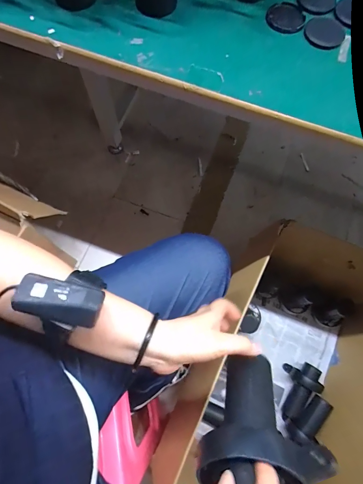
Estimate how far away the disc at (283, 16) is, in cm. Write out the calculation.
Endpoints: (265, 18), (305, 18)
True size ≈ 5.3 cm
Size in pixels = 305 − 265 = 40 px
Focal length ≈ 280 px
Distance = focal length × true size / size in pixels = 280 × 5.3 / 40 = 37.1 cm
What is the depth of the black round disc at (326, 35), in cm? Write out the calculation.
Endpoints: (303, 33), (345, 33)
True size ≈ 5.4 cm
Size in pixels = 345 − 303 = 42 px
Distance = focal length × true size / size in pixels = 280 × 5.4 / 42 = 36.0 cm
